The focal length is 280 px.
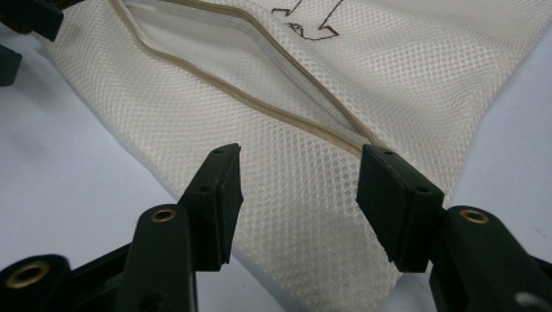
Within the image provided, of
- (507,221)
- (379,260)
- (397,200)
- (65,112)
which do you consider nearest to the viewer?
(397,200)

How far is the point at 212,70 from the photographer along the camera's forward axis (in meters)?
0.198

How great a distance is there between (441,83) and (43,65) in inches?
11.08

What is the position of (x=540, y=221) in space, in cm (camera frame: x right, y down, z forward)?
(13.4, 3.3, 14.2)

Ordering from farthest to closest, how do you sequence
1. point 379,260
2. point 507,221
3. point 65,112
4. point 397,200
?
1. point 65,112
2. point 507,221
3. point 379,260
4. point 397,200

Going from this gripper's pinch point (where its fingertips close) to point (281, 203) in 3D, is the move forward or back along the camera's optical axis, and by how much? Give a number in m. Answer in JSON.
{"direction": "forward", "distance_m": 0.026}

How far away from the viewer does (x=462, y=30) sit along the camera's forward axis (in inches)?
7.85

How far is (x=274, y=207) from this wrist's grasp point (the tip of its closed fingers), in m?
0.033

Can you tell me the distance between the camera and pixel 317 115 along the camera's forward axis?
160mm

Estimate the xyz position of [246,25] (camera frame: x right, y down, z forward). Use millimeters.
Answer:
(-18, -81, 176)

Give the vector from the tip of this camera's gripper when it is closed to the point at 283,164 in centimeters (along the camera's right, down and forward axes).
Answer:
(-0.5, -0.2, 3.7)

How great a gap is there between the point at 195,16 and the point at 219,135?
0.090 m

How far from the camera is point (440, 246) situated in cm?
6.7

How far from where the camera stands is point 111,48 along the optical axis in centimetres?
20.6

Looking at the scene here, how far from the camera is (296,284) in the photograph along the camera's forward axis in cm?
11.9

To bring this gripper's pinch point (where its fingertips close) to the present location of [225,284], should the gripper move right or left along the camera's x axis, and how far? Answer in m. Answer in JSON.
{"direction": "left", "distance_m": 0.031}

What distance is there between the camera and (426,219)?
70mm

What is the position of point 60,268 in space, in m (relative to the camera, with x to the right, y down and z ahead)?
(-0.043, 0.023, 0.056)

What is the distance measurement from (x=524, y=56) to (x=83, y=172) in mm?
292

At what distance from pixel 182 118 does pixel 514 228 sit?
7.46 inches

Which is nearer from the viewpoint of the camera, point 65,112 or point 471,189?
point 471,189

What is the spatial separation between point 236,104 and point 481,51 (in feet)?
0.544

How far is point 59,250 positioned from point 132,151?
0.060 metres

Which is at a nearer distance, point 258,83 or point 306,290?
point 306,290

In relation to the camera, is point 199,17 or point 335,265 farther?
point 199,17

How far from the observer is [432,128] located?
16.1 cm

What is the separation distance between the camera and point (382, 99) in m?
0.165
